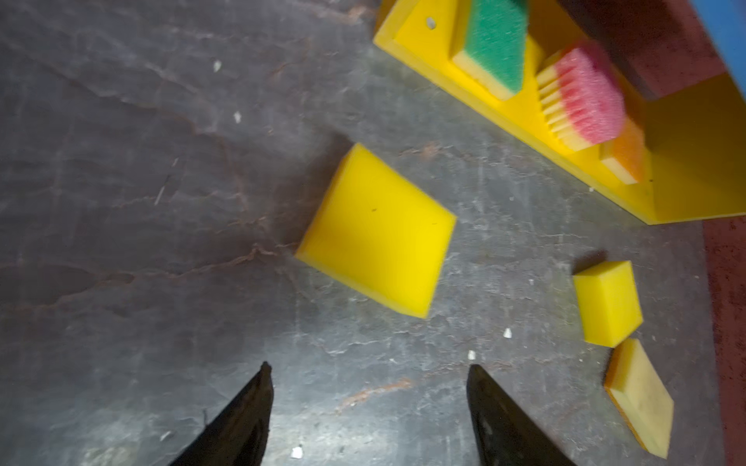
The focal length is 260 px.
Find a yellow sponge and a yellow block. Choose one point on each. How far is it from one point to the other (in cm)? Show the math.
Yellow sponge: at (633, 384), depth ≈ 29.4 cm
Yellow block: at (377, 238), depth ≈ 15.3 cm
Gap across the image ≈ 33.1 cm
Depth gap = 29.4 - 15.3 = 14.1 cm
Distance = √(gap across the image² + depth gap²) = √(33.1² + 14.1²) = 36.0 cm
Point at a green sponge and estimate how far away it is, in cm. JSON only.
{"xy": [493, 21], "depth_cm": 22.8}
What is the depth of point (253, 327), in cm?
14.5
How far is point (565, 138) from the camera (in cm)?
29.0
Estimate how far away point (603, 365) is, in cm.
30.8
